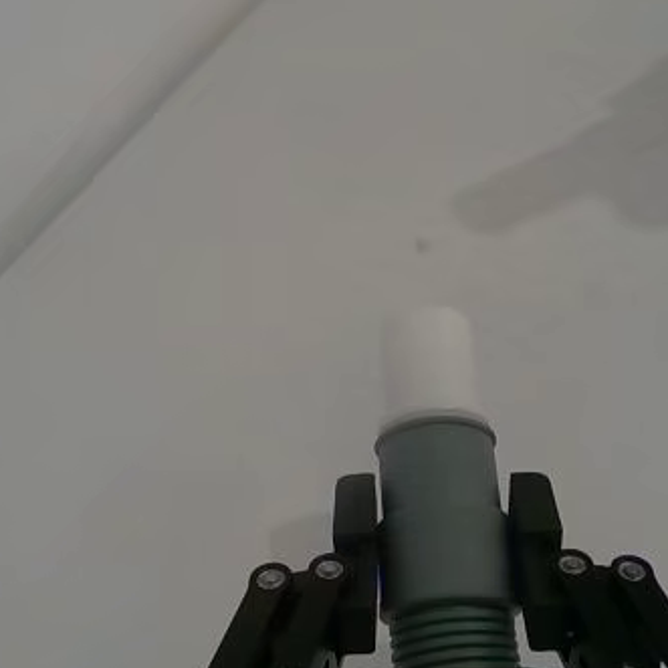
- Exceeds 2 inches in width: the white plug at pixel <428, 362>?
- nope
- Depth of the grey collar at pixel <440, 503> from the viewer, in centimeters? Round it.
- 15 centimeters or so.
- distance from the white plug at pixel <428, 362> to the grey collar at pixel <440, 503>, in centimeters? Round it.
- Roughly 4 centimeters in a straight line.
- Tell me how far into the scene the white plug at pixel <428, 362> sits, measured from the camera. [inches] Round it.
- That's 7 inches.
